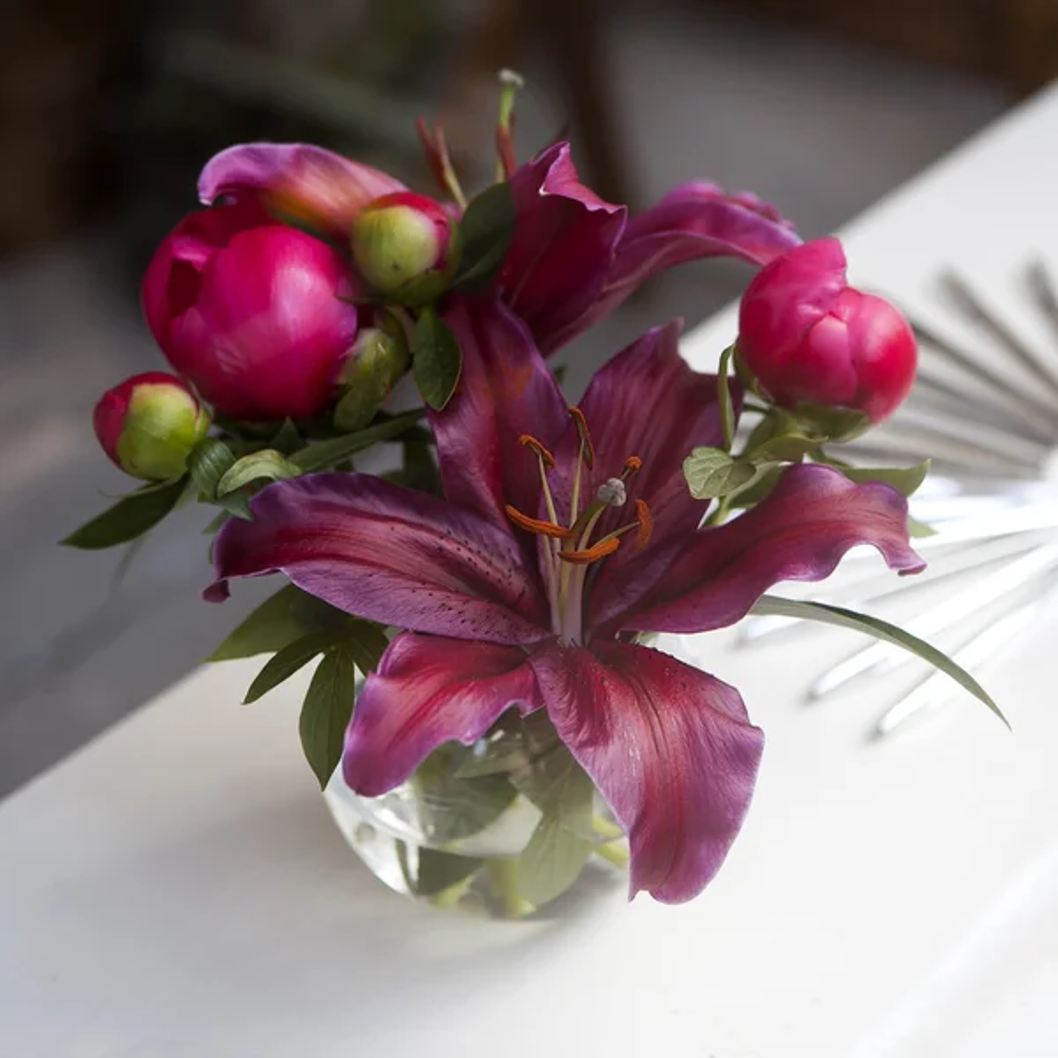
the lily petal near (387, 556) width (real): 37 millimetres
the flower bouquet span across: 226 millimetres
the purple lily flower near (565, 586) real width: 181 millimetres
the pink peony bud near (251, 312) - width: 62 millimetres
